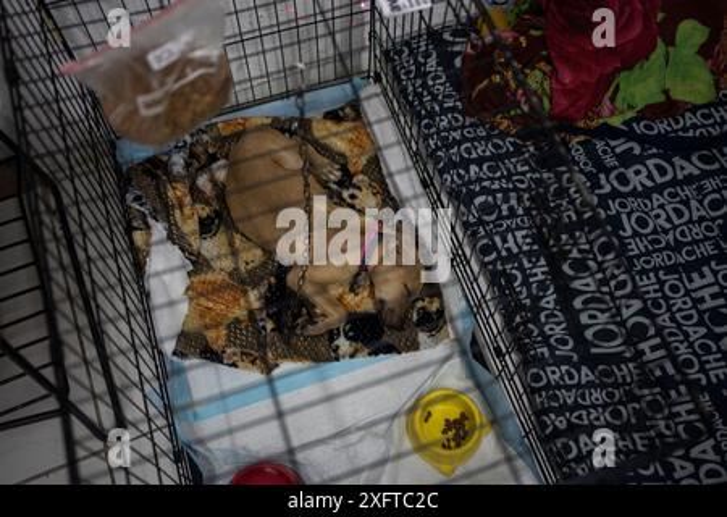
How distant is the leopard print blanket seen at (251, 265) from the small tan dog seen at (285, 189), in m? 0.152 m
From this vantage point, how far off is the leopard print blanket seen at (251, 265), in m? 1.793 m
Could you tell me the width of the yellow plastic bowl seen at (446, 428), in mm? 136 mm
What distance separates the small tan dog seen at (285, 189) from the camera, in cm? 174.9 cm
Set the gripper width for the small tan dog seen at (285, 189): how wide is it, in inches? 6.9 in
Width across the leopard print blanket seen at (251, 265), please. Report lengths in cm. 52.3 cm
